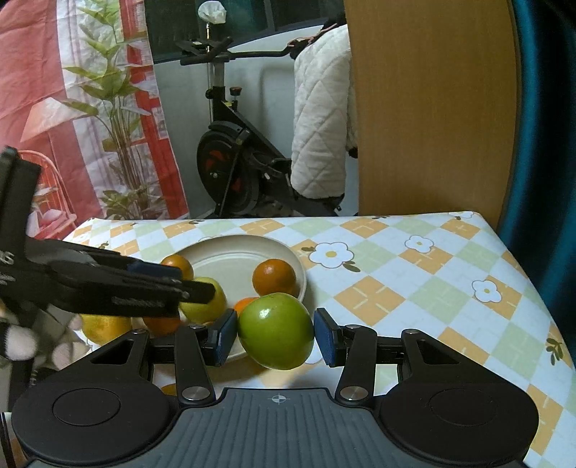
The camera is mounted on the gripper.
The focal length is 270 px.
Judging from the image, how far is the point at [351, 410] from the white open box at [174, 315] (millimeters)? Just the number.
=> no white open box visible
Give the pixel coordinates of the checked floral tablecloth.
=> [414, 288]
